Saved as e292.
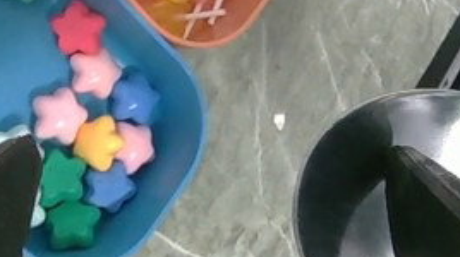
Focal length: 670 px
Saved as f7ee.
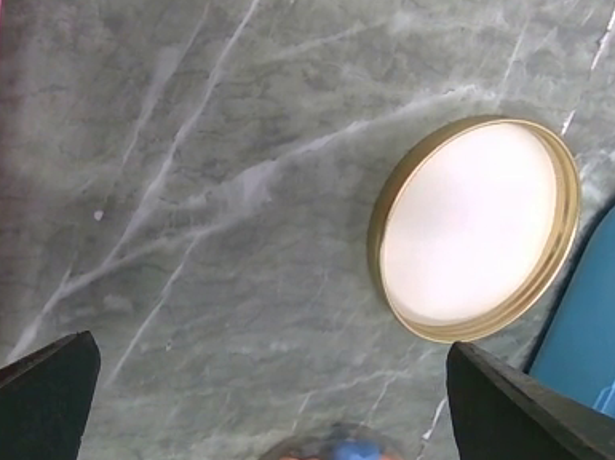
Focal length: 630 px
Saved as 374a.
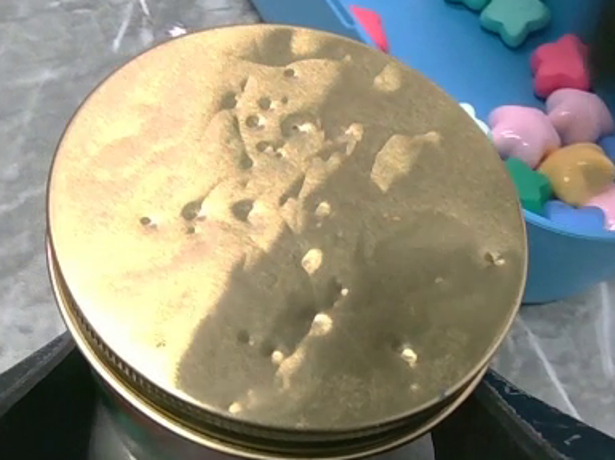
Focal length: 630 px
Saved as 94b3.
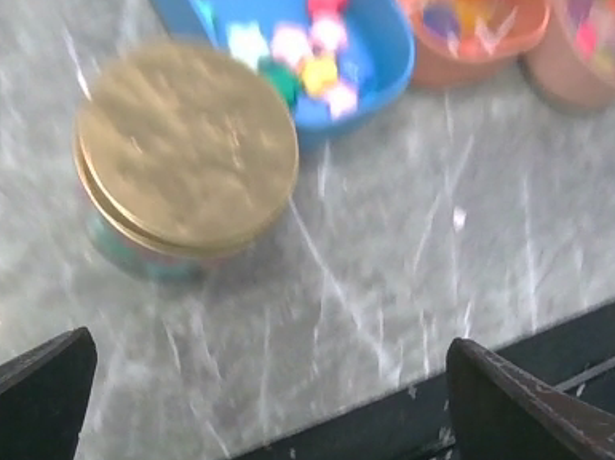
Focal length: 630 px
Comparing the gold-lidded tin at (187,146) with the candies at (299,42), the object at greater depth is the candies.
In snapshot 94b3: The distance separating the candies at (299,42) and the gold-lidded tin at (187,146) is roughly 11.9 cm.
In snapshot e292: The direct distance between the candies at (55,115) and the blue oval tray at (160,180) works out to 5.4 cm.
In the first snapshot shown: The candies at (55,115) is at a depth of 28.3 cm.
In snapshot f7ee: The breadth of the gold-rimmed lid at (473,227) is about 8.4 cm.
